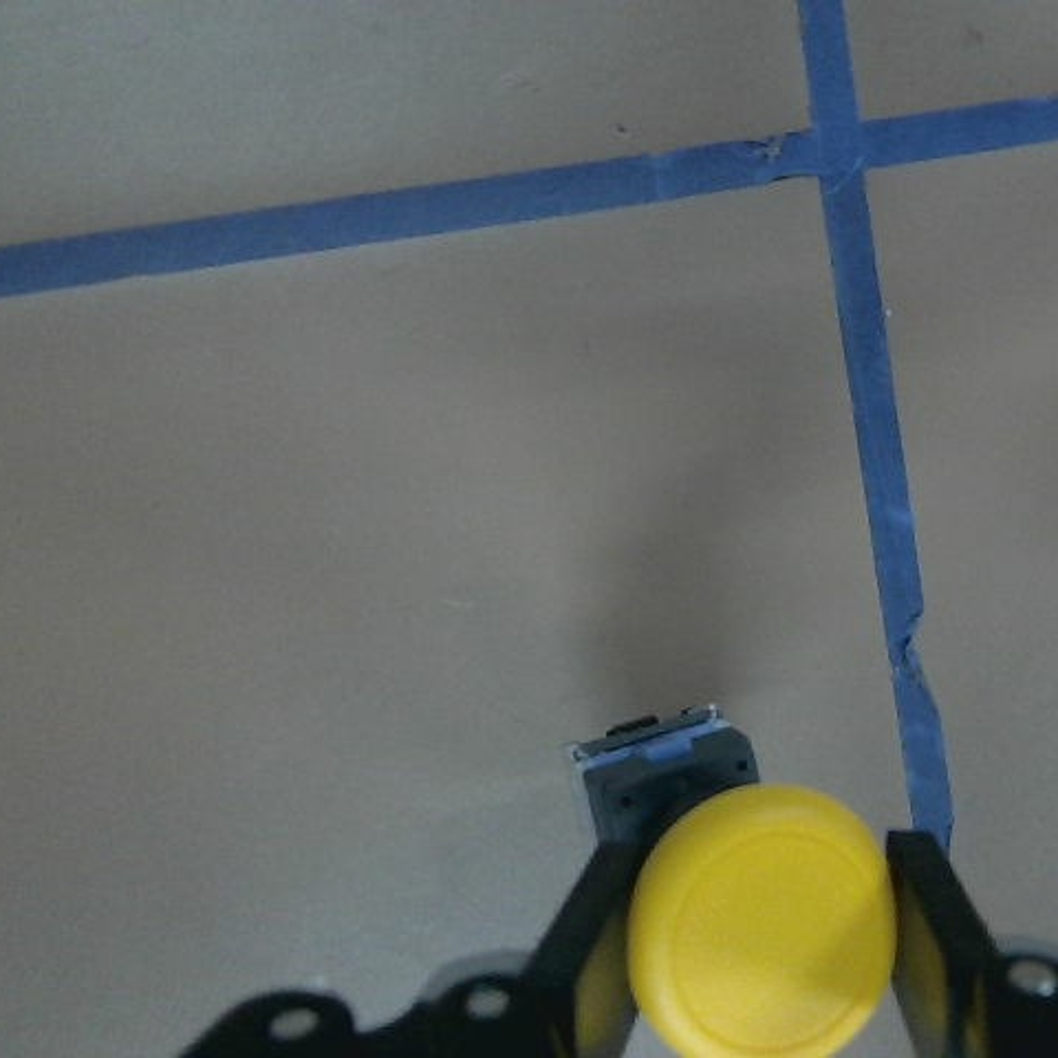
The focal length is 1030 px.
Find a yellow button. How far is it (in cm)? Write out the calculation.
Location: (761, 920)
Opposite edges: (631, 921), (893, 921)
Size in the image = 893 - 631 = 262 px
True size ≈ 3.6 cm
Distance = focal length · true size / size in the image = 1030 · 3.6 / 262 = 14.2 cm
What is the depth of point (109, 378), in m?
0.212
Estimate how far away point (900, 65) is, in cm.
21.9
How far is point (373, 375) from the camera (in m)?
0.216
